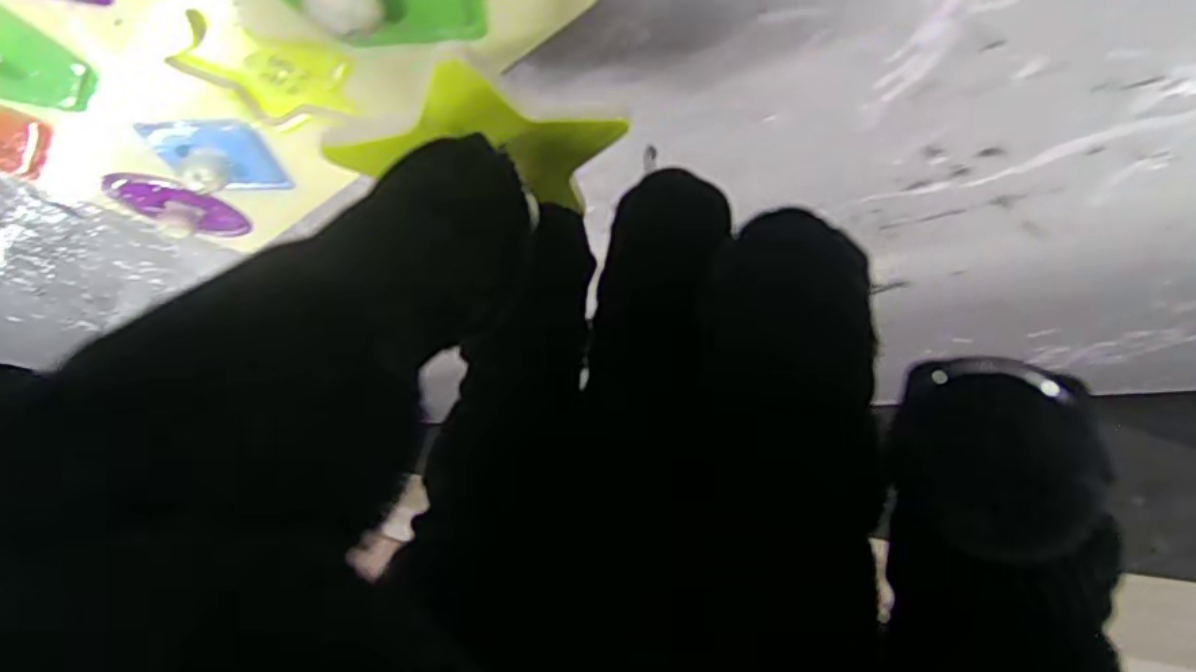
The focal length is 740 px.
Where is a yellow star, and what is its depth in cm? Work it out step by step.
Location: (289, 79)
Edge pixels: (176, 53), (347, 100)
Apparent size = sqrt((347 - 176)**2 + (100 - 53)**2) = 177 px
Physical size ~ 3.9 cm
Depth = focal length * physical size / apparent size = 740 * 3.9 / 177 = 16.3 cm
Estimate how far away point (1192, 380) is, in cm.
29.6
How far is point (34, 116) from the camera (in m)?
0.206
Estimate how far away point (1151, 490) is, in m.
0.307
